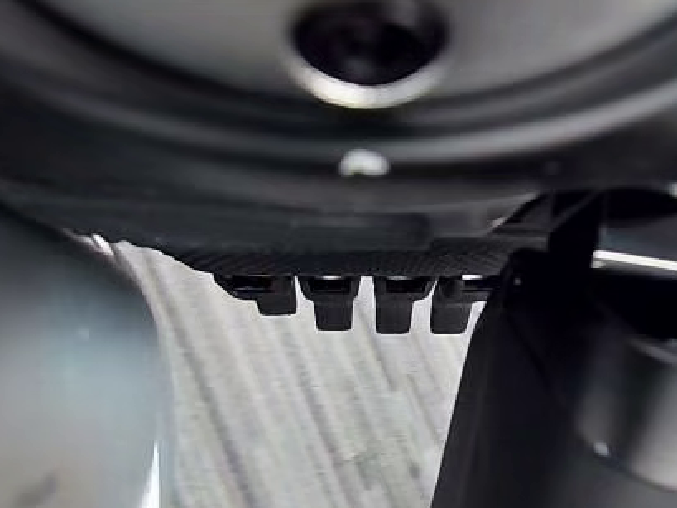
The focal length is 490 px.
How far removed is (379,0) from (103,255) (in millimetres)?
70

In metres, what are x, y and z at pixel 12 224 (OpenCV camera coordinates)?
(-0.044, -0.004, 0.072)

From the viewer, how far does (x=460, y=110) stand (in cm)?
4.6

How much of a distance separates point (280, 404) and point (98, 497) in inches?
23.19

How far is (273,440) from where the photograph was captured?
2.088ft

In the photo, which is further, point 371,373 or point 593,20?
point 371,373

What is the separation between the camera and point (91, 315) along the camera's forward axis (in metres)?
0.08

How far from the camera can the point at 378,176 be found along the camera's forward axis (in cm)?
5.0

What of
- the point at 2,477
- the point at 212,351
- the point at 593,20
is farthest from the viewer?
the point at 212,351

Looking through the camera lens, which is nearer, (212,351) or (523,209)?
(523,209)

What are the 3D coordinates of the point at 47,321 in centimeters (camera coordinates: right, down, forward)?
(-4.2, 1.0, 7.4)

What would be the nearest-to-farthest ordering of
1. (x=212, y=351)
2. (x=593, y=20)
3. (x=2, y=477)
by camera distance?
(x=593, y=20) < (x=2, y=477) < (x=212, y=351)

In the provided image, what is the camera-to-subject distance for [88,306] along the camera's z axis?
8.3 cm

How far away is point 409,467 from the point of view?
70.1 centimetres

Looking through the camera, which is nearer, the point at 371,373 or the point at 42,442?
the point at 42,442

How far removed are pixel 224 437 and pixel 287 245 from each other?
1.979 ft

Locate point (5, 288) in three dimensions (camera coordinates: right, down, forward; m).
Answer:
(-0.043, 0.005, 0.068)

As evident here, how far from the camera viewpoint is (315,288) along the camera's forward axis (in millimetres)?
141

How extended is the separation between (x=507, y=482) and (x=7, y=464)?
6.4cm

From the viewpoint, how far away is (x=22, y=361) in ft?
0.23

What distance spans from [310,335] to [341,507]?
0.813ft

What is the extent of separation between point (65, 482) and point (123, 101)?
0.06 meters

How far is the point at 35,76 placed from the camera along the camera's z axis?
0.157ft
